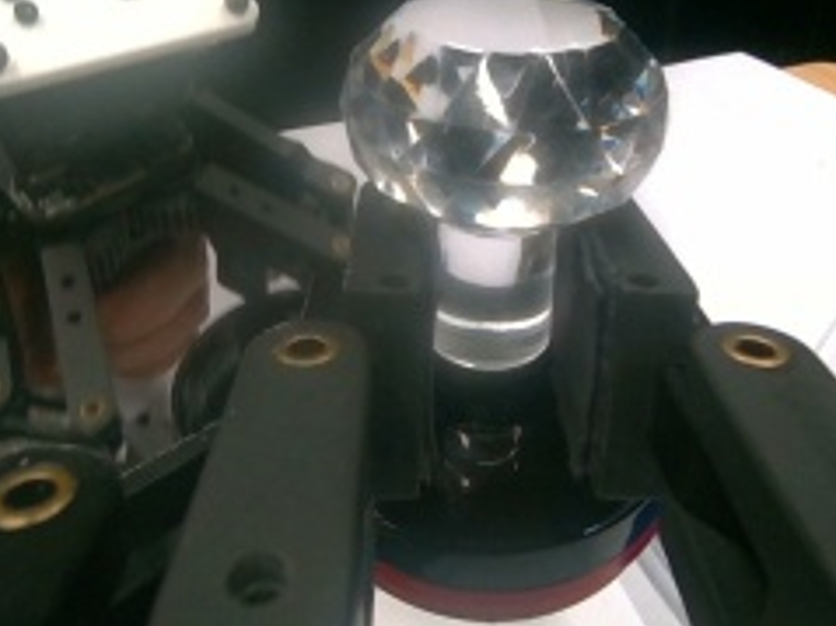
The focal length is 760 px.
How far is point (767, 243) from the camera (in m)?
0.375
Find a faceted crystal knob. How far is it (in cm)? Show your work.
Location: (501, 99)
Endpoints: (410, 205), (667, 95)
Span in pixels = sqrt((667 - 410)^2 + (205 - 95)^2) = 280 px
Physical span ≈ 3.1 cm
Distance from the camera = focal length * physical span / span in pixels = 760 * 3.1 / 280 = 8.4 cm
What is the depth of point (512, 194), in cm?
8.0
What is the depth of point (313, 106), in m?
1.201
